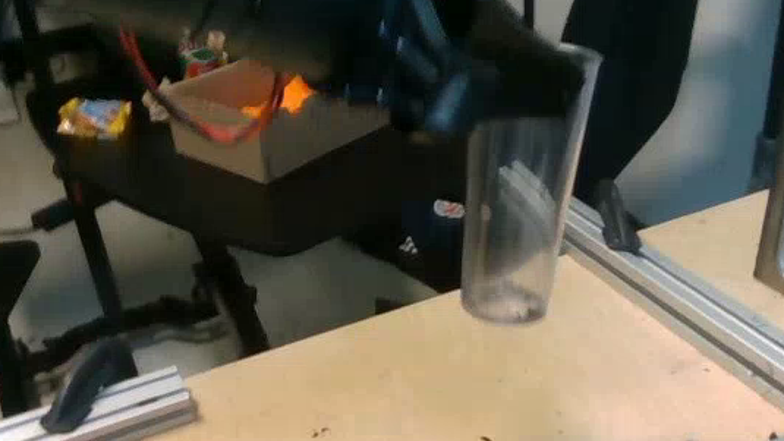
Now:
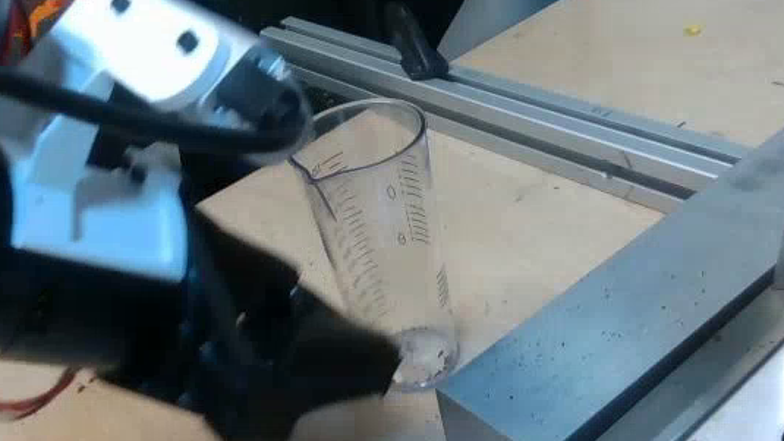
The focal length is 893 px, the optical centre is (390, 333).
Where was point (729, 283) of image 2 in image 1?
out of view
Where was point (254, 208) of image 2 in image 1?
[459, 320]
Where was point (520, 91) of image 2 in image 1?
[695, 283]
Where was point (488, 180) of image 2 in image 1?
[652, 348]
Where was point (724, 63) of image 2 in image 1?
out of view
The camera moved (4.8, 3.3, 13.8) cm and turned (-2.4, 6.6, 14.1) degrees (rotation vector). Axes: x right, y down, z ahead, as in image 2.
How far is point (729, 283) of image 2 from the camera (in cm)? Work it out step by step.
Match in image 1: out of view, so can't triangulate
Depth by eye ≈ 31.7 cm
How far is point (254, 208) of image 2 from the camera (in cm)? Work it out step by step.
Match in image 1: (459, 320)
Lens distortion: small
Without the rotation = (459, 320) rotated by (2.4, -6.6, -14.1) degrees = (347, 279)
Parallax in x = 347 − 254 = 93 px
Pixels from centre = 347 − 390 = -43 px
Depth = (focal length × move right − pixels from centre × move ahead) / parallax = (893 × 4.8 − (-43) × 13.8) / 93 = (4286.4 − (-593.4)) / 93 = 4879.8 / 93 = 52.5 cm
